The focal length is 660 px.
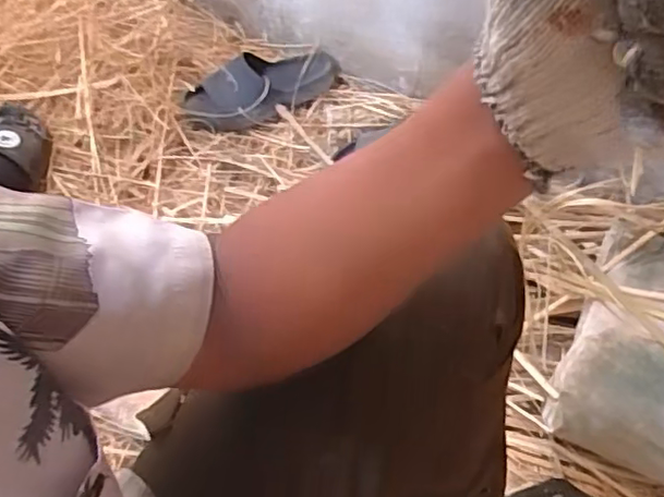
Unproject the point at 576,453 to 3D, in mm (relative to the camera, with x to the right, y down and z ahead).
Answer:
(290, 244, 753)

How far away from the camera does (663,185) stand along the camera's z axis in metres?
0.92

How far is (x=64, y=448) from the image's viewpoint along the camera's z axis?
0.29 meters

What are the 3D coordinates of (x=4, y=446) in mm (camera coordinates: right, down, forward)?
(-128, 78, 266)

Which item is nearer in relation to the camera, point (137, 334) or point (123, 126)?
point (137, 334)

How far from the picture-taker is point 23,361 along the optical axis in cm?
27.7

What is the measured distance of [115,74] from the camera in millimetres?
1122

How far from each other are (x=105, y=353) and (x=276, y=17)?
1037mm

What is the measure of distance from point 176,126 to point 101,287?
849 millimetres

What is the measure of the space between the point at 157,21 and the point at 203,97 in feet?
0.52

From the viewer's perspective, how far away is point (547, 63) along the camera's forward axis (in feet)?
0.62

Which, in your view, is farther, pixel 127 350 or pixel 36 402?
pixel 127 350

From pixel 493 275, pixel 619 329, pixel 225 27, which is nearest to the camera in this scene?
pixel 493 275

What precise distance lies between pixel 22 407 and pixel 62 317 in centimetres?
4.0

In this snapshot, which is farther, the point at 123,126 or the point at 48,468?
the point at 123,126

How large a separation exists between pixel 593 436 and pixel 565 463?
7.8 cm

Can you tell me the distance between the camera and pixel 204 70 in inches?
49.09

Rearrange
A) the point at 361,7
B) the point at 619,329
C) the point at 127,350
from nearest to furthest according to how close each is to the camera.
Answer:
1. the point at 127,350
2. the point at 619,329
3. the point at 361,7

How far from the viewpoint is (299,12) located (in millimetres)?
1186

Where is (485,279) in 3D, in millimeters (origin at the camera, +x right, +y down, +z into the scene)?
(92, 19, 385)

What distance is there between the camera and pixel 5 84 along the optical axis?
1149 millimetres

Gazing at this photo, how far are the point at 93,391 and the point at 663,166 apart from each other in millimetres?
852

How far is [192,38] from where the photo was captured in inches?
51.27
